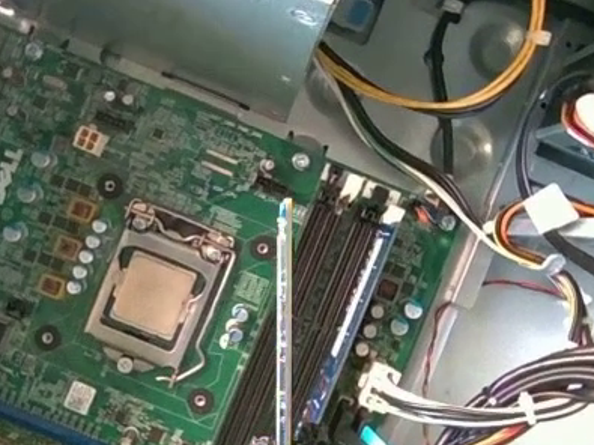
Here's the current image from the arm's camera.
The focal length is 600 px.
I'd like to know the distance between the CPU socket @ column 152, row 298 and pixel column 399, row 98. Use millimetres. My estimate is 136mm.
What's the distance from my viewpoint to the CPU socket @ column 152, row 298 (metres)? The CPU socket @ column 152, row 298 sits about 0.262m away.
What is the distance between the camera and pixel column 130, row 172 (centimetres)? Its depth is about 26.7cm.
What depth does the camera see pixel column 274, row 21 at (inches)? Approximately 6.2in.
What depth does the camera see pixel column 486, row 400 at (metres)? Around 0.236m.
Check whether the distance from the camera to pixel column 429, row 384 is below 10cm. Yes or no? No
